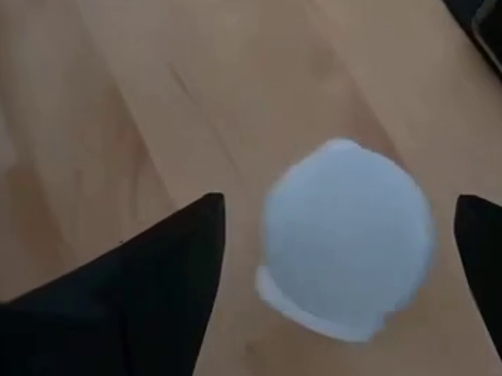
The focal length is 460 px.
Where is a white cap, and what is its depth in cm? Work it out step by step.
Position in the image: (347, 211)
Edges: (291, 318), (394, 164)
Apparent size = √((394 − 291)² + (318 − 164)²) = 185 px
Real size ≈ 4.3 cm
Distance = focal length × real size ÷ apparent size = 460 × 4.3 ÷ 185 = 10.7 cm
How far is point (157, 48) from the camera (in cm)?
20.8
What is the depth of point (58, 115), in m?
0.201
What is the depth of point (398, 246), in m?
0.104
